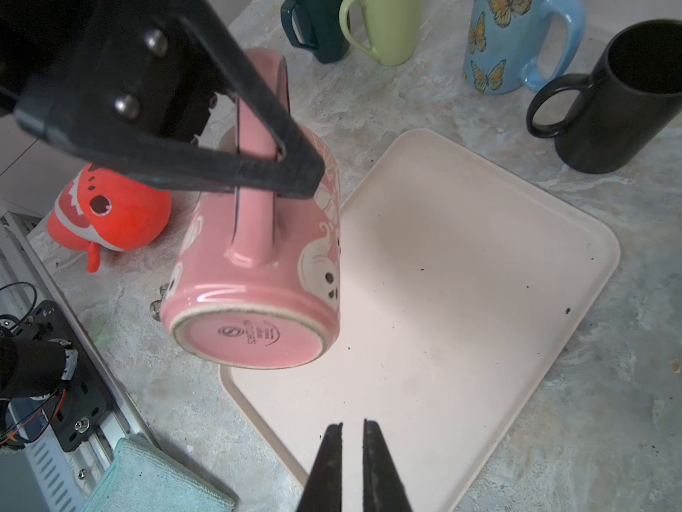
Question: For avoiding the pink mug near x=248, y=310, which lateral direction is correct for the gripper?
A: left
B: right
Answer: B: right

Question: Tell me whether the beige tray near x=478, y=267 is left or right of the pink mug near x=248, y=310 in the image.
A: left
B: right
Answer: B: right

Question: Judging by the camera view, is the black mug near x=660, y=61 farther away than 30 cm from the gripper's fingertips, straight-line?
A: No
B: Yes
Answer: B: Yes

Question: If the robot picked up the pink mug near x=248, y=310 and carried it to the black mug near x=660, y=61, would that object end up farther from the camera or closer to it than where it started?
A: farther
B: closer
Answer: A: farther

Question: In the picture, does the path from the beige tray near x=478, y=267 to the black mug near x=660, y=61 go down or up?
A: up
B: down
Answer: A: up

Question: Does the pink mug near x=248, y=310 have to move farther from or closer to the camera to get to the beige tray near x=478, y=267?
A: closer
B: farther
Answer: B: farther

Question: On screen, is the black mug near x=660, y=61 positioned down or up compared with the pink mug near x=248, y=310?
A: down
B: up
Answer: B: up

